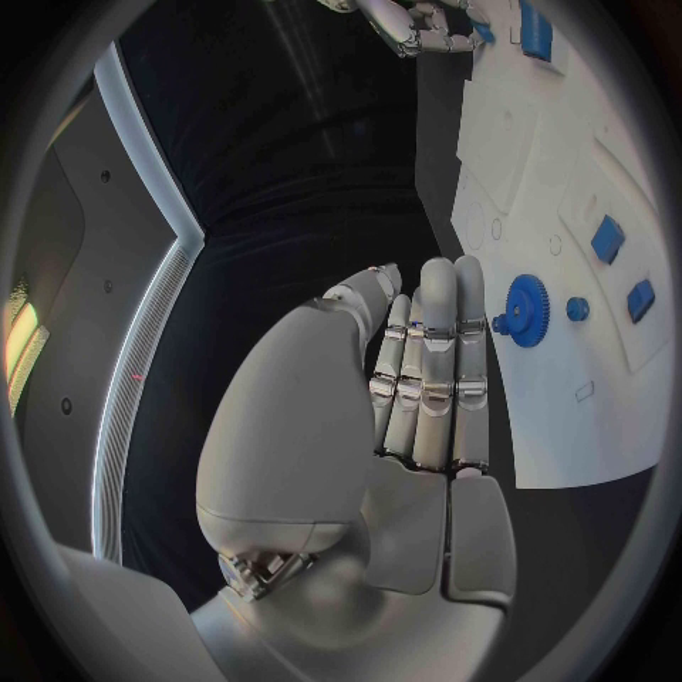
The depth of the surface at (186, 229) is 130.6 centimeters.
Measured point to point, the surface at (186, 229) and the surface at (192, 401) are 138.6 centimeters apart.
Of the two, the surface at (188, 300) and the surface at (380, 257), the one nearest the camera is the surface at (380, 257).
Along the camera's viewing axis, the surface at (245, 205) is 126.9 centimeters out.
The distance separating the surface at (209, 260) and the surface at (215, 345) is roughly 80.9 centimeters.
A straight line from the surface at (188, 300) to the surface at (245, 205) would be 74.6 centimeters long.
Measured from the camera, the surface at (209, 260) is 129.1 centimeters away.
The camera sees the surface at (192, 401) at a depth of 77.3 centimeters.
